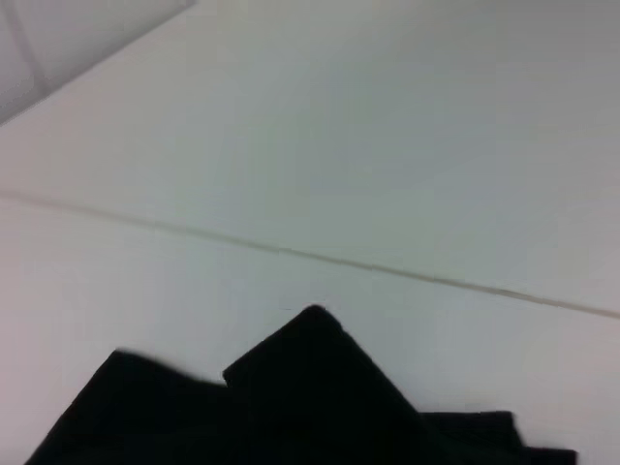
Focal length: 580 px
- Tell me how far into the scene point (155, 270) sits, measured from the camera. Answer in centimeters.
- 40.6 centimeters
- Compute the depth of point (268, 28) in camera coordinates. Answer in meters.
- 0.767 meters
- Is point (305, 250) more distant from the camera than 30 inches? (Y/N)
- N
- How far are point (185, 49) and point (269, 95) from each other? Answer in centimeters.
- 22.6 centimeters
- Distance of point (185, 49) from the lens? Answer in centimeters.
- 76.6 centimeters
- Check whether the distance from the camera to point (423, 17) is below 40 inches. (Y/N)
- Y
